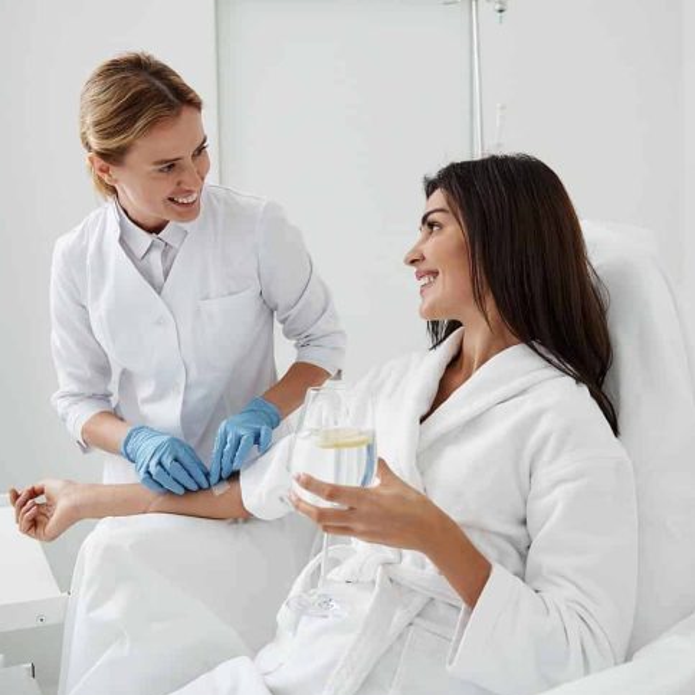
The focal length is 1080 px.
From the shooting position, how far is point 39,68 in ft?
11.0

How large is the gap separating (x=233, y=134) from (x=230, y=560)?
2044 millimetres

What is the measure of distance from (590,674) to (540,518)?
0.19m

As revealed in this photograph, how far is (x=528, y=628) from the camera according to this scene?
1250mm

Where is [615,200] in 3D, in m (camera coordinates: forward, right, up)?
(3.72, 0.93, 0.51)

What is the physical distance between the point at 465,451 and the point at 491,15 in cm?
250

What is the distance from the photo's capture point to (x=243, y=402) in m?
2.04

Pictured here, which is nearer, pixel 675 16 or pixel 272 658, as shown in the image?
pixel 272 658

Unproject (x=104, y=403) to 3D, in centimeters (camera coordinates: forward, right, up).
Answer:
(203, -45, -10)

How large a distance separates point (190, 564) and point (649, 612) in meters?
0.75

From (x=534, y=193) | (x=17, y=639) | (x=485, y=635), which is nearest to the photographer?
(x=485, y=635)

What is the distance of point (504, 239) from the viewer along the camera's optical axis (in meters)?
1.48

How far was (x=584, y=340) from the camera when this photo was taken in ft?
4.97

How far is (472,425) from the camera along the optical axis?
149 cm

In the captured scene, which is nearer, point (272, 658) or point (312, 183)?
point (272, 658)

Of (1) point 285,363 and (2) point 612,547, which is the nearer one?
(2) point 612,547

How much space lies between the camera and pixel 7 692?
5.90 feet

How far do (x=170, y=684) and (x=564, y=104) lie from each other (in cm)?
261

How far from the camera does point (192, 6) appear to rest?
11.1 ft

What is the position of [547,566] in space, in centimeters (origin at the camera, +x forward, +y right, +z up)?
(131, 24, -26)

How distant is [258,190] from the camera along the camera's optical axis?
3589mm

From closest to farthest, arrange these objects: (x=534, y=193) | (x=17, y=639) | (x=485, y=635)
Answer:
(x=485, y=635)
(x=534, y=193)
(x=17, y=639)

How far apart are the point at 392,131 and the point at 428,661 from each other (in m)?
2.52
